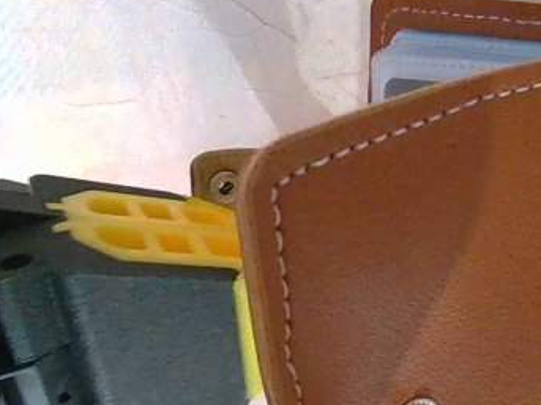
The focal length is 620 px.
Of the two, the surface at column 26, row 208 and the surface at column 426, row 311, which one is farther back?
Answer:
surface at column 26, row 208
distance the surface at column 26, row 208 and the surface at column 275, row 89
In centimeters, please.
Answer:
8.2
Give the depth of the surface at column 483, row 218 relative to the camera. In centimeters, please.
Answer:
8.5
please estimate depth for the surface at column 19, row 308
In centimeters, please.
Answer:
11.8
How far away does the surface at column 158, row 111 sit from the point where this was shot (centimeters)?
Answer:
25.0
Estimate, in the real 3D scene, the distance from the surface at column 426, row 311 to the surface at column 461, row 202. In centimeters, please.
Answer:
1.6
